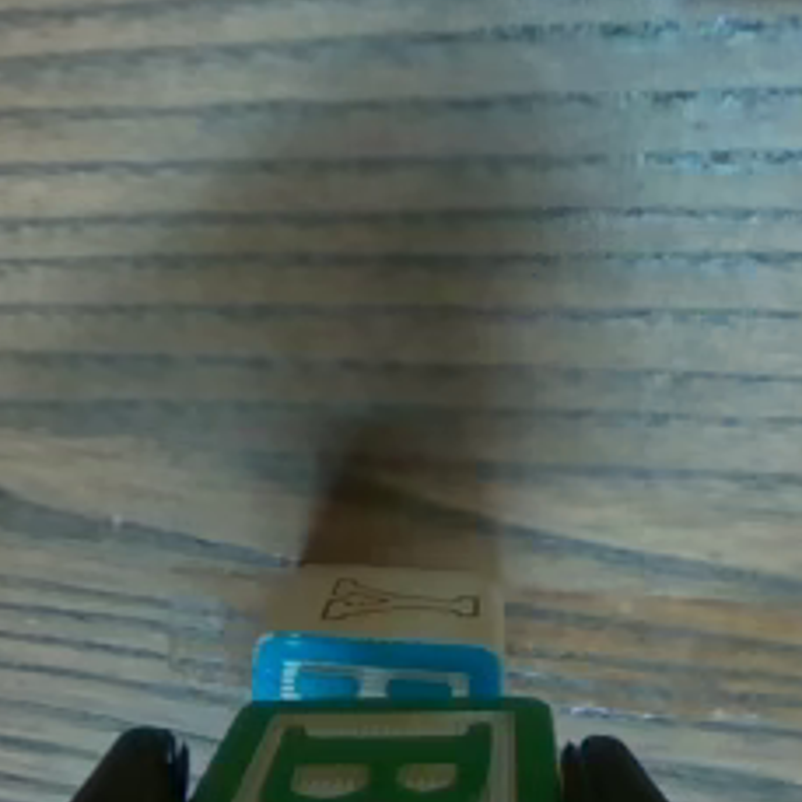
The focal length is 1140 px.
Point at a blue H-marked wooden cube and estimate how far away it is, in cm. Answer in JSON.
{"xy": [376, 632], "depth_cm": 13.7}
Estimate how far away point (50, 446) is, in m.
0.165
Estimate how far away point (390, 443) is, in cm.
16.2
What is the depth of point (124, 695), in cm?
16.9
